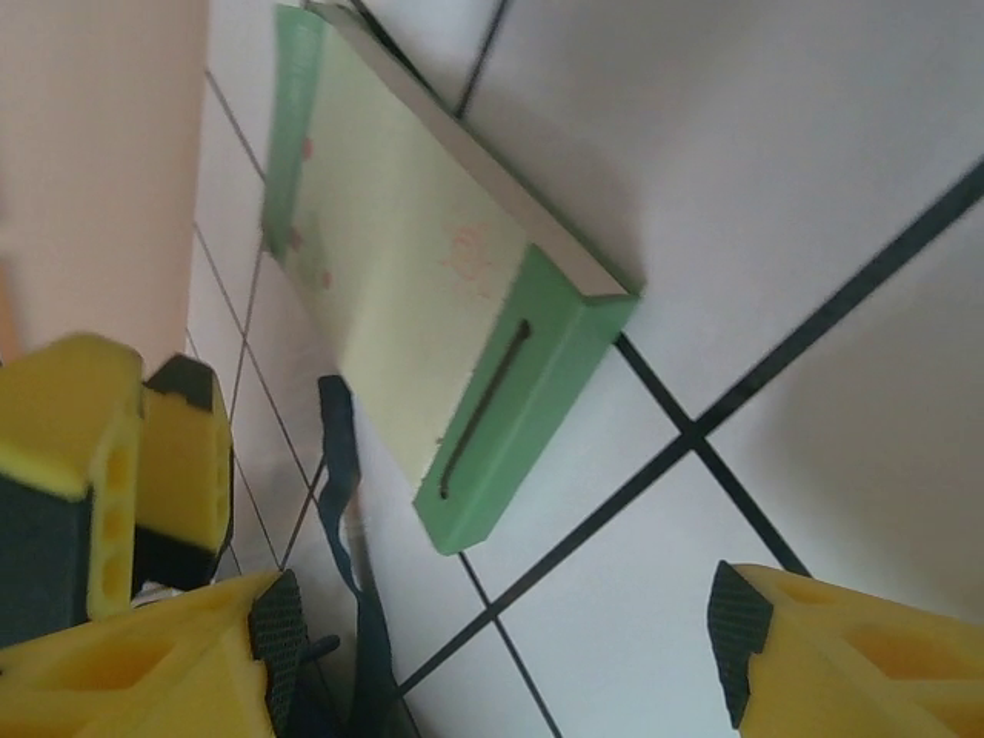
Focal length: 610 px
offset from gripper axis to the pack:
0.021 m to the left / 0.030 m up
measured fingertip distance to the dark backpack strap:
0.164 m
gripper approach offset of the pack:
0.081 m
